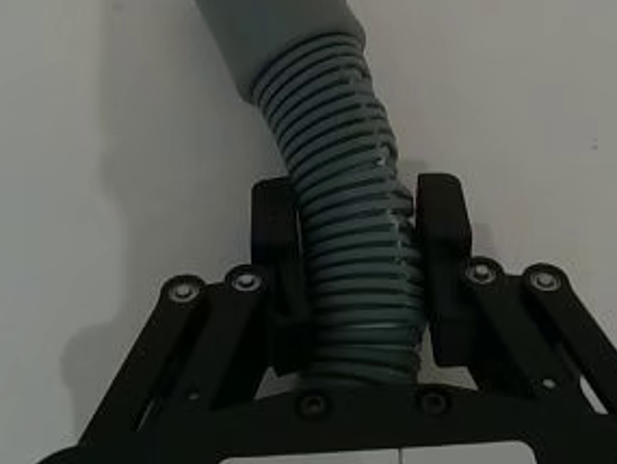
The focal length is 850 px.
**distance from camera to the spot at pixel column 265, row 204 in metres? Leave out the unit.**
0.162

**How far is the spot at pixel column 615, row 161 from me, looking through this camera in metres? Leave out the unit.**
0.159

**quick q: the spot at pixel column 535, row 31 under 0.07m from the cam?**
nope

**I need to know if the spot at pixel column 35, row 83 is closer than 0.1m to the camera.**
nope

**Distance of the spot at pixel column 120, row 37 from camera < 0.1m?**
nope

**What is the distance between the camera and the spot at pixel column 522, row 321 in metres? Leave out the unit.**
0.143

